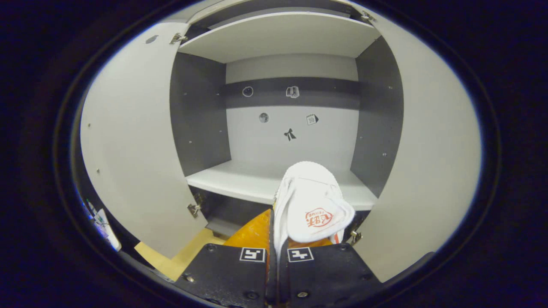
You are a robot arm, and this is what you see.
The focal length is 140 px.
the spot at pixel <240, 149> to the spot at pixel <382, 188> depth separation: 36.4 centimetres.
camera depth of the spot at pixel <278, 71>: 41.3 centimetres.
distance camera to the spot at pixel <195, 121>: 36.1 centimetres.
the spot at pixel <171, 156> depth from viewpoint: 27.2 centimetres.
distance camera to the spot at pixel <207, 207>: 39.9 centimetres.
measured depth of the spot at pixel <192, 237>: 29.4 centimetres.
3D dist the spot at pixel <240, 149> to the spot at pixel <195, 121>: 25.1 centimetres.
